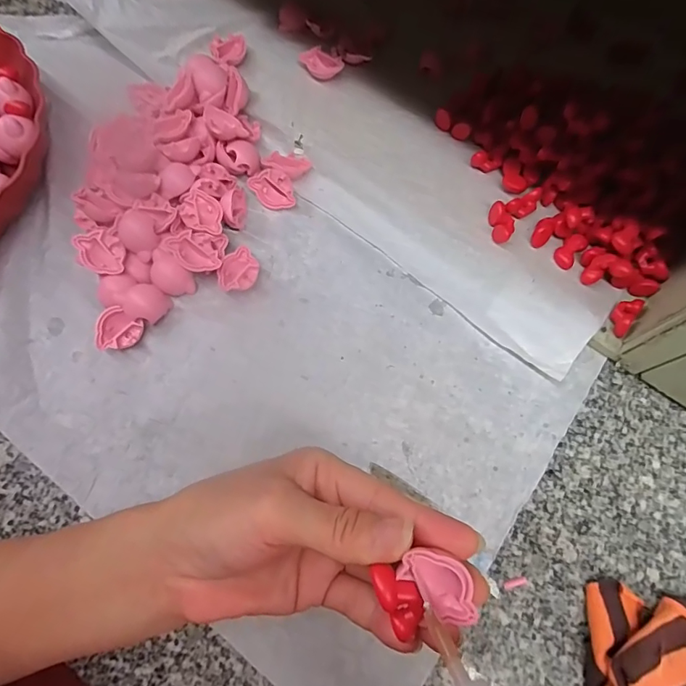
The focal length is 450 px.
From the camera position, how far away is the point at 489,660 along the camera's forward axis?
265 mm

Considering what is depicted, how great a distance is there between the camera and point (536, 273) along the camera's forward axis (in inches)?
12.94

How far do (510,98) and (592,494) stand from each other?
294 millimetres

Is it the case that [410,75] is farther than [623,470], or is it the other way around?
[410,75]

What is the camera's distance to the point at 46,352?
31.0 cm

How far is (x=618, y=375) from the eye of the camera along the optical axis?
32.8 cm

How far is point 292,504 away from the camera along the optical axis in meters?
0.17

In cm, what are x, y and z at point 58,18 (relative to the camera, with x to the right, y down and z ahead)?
(-26.6, -30.3, 41.8)

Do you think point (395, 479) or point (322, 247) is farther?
point (322, 247)

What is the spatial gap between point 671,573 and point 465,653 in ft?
0.47

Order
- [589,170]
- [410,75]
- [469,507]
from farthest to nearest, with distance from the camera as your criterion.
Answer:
[410,75] > [589,170] > [469,507]

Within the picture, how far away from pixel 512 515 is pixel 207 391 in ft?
0.71

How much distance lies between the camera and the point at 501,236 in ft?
1.09

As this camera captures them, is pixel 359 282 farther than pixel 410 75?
No

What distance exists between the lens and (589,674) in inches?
10.37

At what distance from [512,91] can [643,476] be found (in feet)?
0.97

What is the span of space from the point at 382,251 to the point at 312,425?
0.14 metres

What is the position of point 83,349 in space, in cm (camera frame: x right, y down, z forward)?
(-17.9, 0.5, 31.0)

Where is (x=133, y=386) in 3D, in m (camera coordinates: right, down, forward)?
(-0.142, 0.030, 0.304)

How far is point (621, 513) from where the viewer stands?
0.972ft

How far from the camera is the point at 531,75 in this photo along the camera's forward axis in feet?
1.14

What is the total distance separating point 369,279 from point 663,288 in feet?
0.69

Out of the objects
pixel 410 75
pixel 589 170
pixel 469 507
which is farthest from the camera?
pixel 410 75
